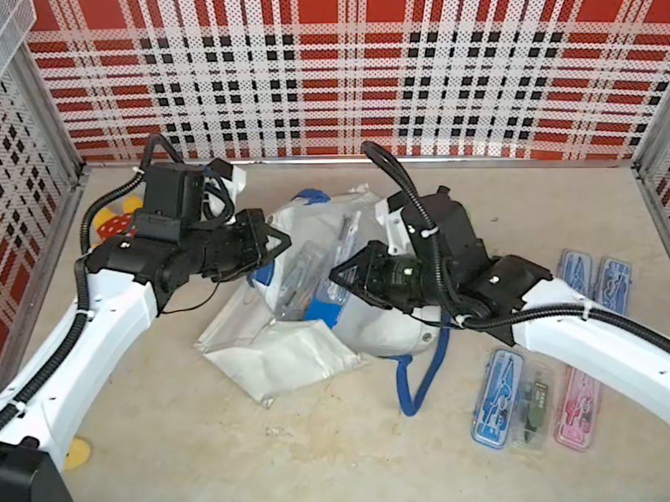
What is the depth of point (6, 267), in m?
1.042
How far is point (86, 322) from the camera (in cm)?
51.3
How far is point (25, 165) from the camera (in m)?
1.115
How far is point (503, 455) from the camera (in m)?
0.867
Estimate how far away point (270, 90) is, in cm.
115.5
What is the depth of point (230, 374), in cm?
89.6
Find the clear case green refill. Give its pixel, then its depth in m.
(531, 416), 0.882 m
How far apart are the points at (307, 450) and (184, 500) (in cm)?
18.1
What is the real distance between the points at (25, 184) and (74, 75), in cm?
22.2
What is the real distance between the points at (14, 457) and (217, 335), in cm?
48.3
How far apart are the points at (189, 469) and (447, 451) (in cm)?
36.9
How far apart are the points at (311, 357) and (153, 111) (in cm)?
64.7
